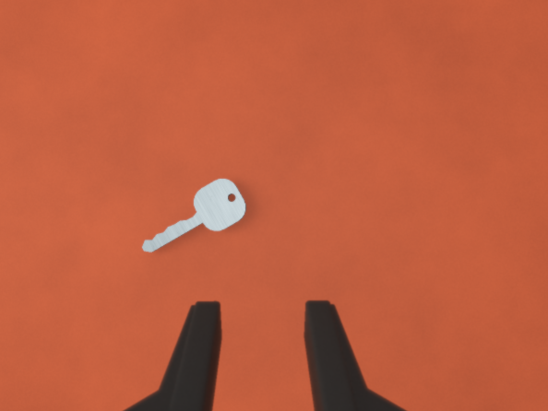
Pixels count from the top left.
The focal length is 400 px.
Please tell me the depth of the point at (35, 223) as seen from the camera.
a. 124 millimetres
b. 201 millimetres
b. 201 millimetres

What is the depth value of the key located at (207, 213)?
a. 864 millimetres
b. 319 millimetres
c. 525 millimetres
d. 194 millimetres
d. 194 millimetres

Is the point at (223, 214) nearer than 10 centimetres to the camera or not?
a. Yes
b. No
b. No

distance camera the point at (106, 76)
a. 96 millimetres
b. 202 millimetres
b. 202 millimetres

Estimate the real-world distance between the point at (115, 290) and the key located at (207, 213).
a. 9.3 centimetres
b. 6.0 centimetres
b. 6.0 centimetres

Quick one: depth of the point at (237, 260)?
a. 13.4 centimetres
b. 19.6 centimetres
b. 19.6 centimetres

